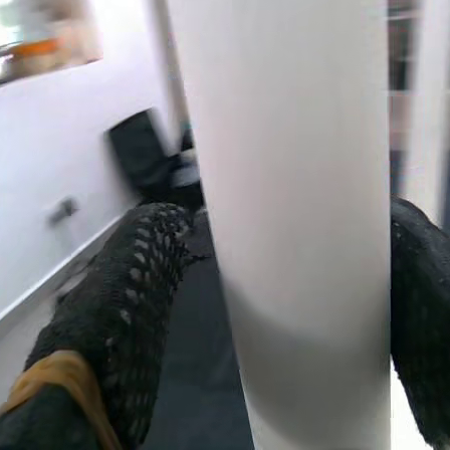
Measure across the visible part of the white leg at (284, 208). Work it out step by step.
Actual size ≈ 2.9 cm
Opposite edges: (209, 209), (388, 207)
Apparent size = √((388 - 209)² + (209 - 207)²) = 179 px
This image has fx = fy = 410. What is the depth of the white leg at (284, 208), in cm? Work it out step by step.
Distance = focal length · actual size / apparent size = 410 · 2.9 / 179 = 6.6 cm
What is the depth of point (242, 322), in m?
0.073
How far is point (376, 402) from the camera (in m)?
0.075
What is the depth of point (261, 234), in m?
0.064
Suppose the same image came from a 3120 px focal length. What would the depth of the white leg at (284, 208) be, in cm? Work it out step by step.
Distance = focal length · actual size / apparent size = 3120 · 2.9 / 179 = 50.5 cm
